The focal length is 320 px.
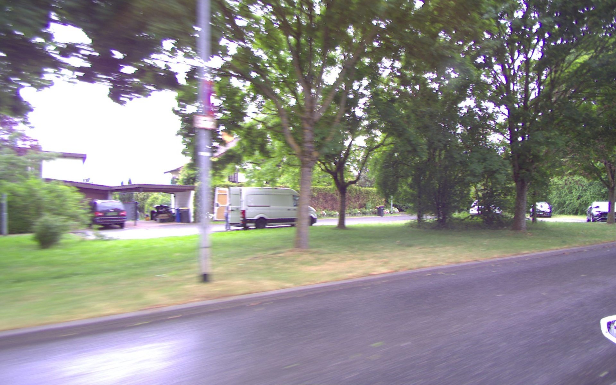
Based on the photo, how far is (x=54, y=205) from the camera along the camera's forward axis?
37.7 feet

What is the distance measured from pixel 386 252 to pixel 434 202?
995cm

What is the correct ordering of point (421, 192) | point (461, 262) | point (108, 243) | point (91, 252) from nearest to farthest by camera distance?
point (461, 262)
point (91, 252)
point (108, 243)
point (421, 192)

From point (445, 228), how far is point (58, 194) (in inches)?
646

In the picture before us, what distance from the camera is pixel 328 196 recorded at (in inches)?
1238

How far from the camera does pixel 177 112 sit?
30.1ft

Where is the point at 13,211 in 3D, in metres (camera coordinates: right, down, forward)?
(-15.43, 0.84, 16.42)

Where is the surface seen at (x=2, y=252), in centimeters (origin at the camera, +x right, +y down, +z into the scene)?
(-778, 142, 799)

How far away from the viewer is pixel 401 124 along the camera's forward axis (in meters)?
10.3

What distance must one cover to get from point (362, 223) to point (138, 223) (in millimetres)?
14706

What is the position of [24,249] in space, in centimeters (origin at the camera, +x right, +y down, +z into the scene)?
(-801, 147, 884)

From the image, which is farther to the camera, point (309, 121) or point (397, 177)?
point (397, 177)

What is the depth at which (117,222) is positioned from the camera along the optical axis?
66.1 ft

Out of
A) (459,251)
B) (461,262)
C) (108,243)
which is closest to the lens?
(461,262)

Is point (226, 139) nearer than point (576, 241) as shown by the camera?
Yes

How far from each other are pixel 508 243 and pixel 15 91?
13233 mm

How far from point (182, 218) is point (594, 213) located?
2882 centimetres

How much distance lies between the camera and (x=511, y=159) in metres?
13.7

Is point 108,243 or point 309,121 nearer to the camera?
point 309,121

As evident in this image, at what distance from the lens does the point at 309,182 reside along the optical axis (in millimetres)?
8254

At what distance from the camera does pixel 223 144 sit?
9.57 m

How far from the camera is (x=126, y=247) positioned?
30.4 ft

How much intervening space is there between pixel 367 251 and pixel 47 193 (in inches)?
447
